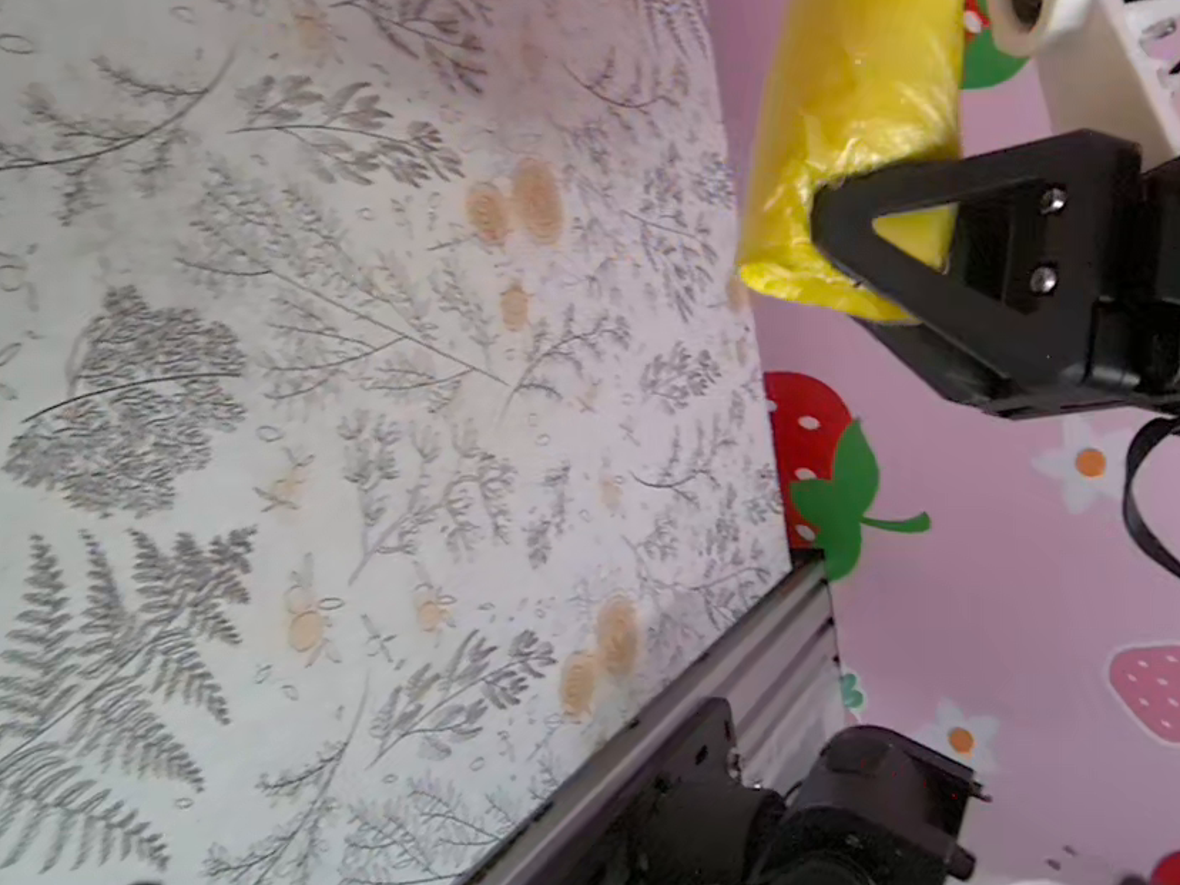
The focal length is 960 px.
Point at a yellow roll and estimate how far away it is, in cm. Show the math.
Location: (861, 90)
Opposite edges: (780, 45), (959, 72)
Size in the image = sqrt((959 - 780)^2 + (72 - 45)^2) = 181 px
Actual size ≈ 5.0 cm
Depth = focal length * actual size / size in the image = 960 * 5.0 / 181 = 26.5 cm
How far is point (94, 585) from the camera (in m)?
0.252
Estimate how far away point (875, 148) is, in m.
0.259
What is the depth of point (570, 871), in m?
0.398
